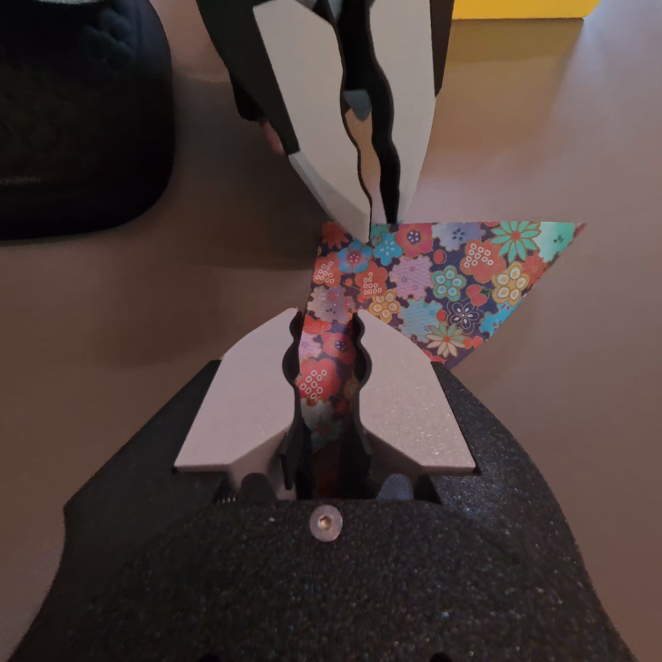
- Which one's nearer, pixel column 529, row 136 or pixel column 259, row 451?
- Pixel column 259, row 451, by the look of it.
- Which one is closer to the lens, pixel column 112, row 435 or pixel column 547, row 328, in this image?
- Pixel column 112, row 435, it seems.
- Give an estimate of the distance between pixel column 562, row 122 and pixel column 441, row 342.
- approx 7.9 inches
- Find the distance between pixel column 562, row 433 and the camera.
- 5.6 inches or so.
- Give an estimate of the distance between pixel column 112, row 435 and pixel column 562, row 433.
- They're about 8.6 inches apart.
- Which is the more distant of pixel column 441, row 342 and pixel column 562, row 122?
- Pixel column 562, row 122 is further.
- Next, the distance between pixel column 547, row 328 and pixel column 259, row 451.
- About 6.7 inches.
